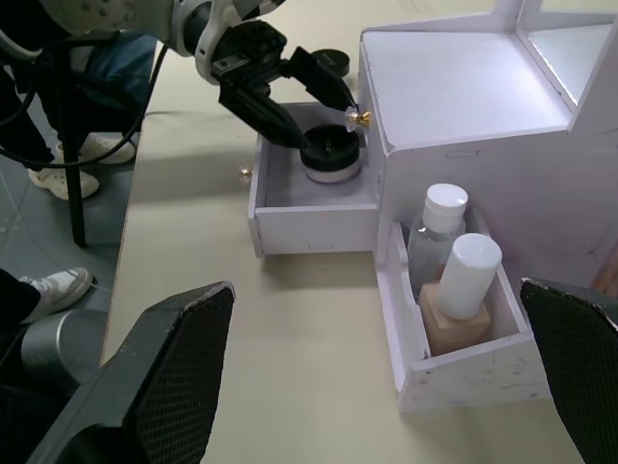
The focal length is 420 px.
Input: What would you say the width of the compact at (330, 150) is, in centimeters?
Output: approx. 5 cm
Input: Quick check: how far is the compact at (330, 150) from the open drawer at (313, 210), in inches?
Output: approx. 3 in
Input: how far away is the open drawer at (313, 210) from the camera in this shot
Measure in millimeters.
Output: approx. 302 mm
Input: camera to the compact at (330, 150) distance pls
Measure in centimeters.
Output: approx. 37 cm
